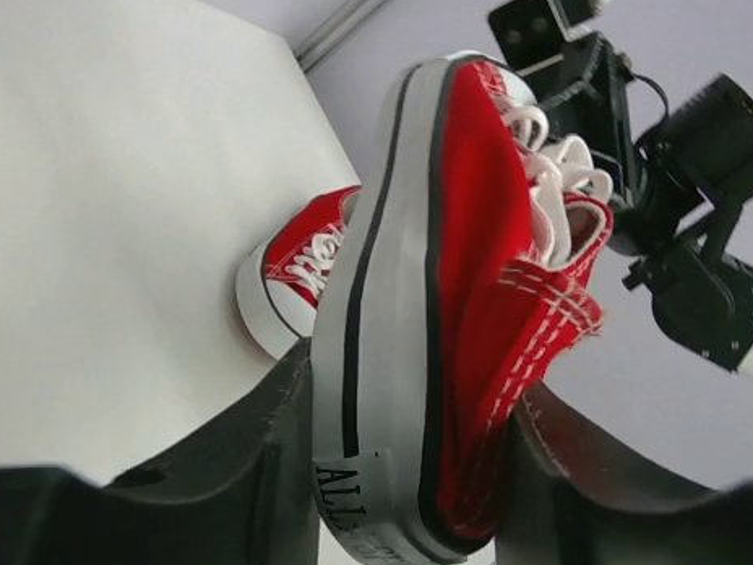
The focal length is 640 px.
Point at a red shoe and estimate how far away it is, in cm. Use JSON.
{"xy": [430, 325], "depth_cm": 12.4}
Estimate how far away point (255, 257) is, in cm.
54.0
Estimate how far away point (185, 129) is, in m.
0.590
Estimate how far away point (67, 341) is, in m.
0.382
